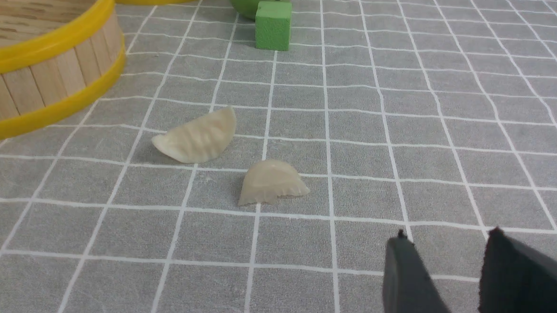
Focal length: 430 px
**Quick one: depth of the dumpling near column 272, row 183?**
0.302 meters.

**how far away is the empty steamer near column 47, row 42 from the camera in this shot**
0.310 meters.

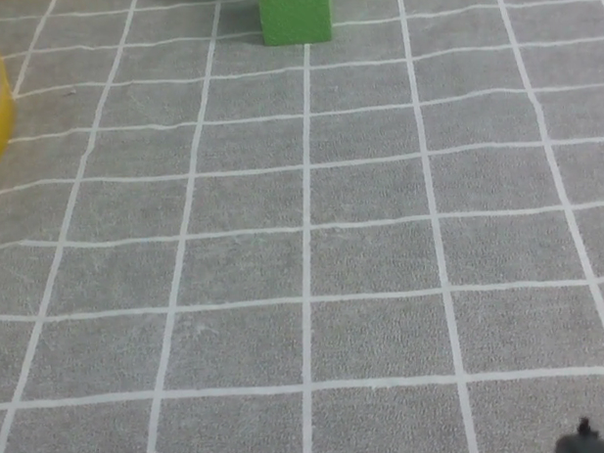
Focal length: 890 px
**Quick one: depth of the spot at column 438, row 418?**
0.269 meters.

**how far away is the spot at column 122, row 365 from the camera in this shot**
0.298 meters.

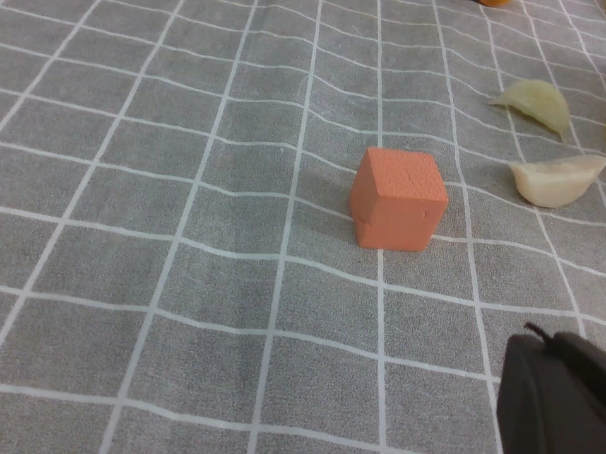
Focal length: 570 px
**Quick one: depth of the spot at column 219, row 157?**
0.294 meters.

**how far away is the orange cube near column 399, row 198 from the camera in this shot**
0.250 meters.

